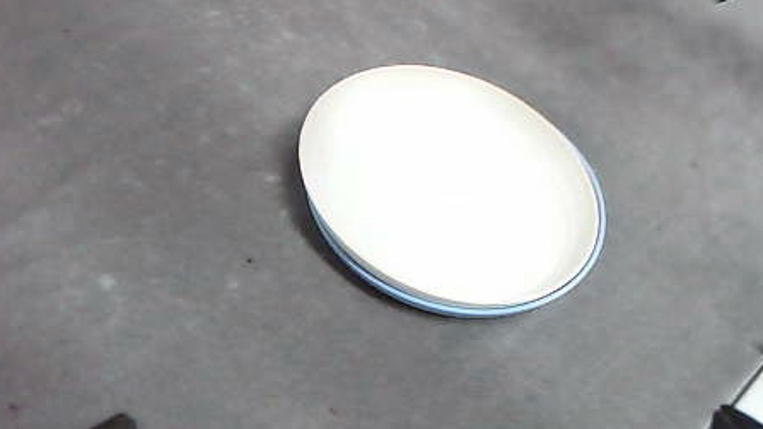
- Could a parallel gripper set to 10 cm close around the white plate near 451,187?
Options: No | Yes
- No
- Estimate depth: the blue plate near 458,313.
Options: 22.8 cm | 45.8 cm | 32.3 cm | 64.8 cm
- 45.8 cm
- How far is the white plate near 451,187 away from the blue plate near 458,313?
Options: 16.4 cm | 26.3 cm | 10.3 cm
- 10.3 cm
